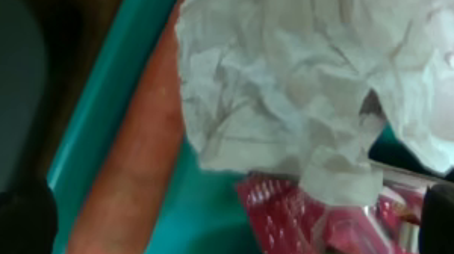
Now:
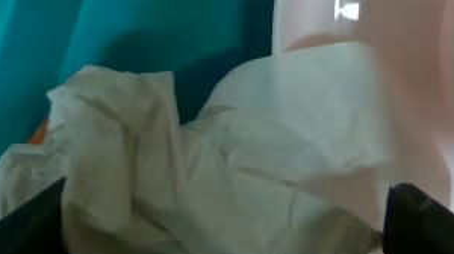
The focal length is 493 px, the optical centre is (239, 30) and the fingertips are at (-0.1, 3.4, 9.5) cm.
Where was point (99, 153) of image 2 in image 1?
out of view
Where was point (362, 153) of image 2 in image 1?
[438, 6]
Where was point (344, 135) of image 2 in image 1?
out of view
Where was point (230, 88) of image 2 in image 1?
out of view
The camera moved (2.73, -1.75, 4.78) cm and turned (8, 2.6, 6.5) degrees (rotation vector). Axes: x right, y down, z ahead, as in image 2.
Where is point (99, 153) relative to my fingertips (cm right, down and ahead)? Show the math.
Match in image 1: out of view, so can't triangulate
Estimated depth ≈ 8.7 cm
Right of the camera = (x - centre x) * depth / focal length = (99 - 239) * 8.7 / 493 = -2.5 cm
Down from the camera = (y - centre y) * depth / focal length = (153 - 30) * 8.7 / 493 = 2.2 cm
Offset = (right, down, depth) - fingertips = (-2.5, 2.2, 8.7) - (-0.1, 3.4, 9.5) = (-2.4, -1.2, -0.8) cm
Would the fingertips close on that exact spot? maybe
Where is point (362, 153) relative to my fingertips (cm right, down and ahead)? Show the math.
Match in image 1: (438, 6)
Lens distortion: small
With the camera's turn undone = (438, 6) rotated by (-8, -2.6, -6.5) degrees = (412, 54)
Disparity in y = 54 - 153 = -99 px
Pixels from centre = 54 - 30 = 24 px
Depth = (focal length * move down - pixels from centre * move ahead) / disparity = (493 * (-1.75) - 24 * 4.78) / (-99) = (-862.75 - 114.72) / (-99) = -977.47 / (-99) = 9.9 cm
Right of the camera = (x - centre x) * depth / focal length = (362 - 239) * 9.9 / 493 = 2.5 cm
Down from the camera = (y - centre y) * depth / focal length = (153 - 30) * 9.9 / 493 = 2.5 cm
Offset = (right, down, depth) - fingertips = (2.5, 2.5, 9.9) - (-0.1, 3.4, 9.5) = (2.6, -0.9, 0.4) cm
Would the fingertips close on that exact spot? maybe
